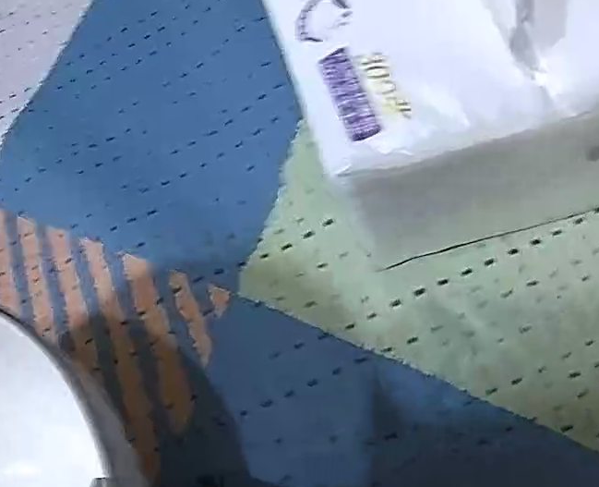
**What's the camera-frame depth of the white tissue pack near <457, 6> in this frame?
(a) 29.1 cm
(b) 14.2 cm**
b

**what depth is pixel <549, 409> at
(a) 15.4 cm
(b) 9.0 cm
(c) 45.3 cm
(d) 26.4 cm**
a

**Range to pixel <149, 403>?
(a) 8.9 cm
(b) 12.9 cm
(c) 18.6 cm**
c

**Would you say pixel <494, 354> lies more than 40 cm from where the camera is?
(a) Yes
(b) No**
b

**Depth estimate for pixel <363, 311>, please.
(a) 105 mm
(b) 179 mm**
b

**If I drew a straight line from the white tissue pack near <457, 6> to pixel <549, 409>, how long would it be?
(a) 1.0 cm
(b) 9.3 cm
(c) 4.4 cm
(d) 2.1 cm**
b

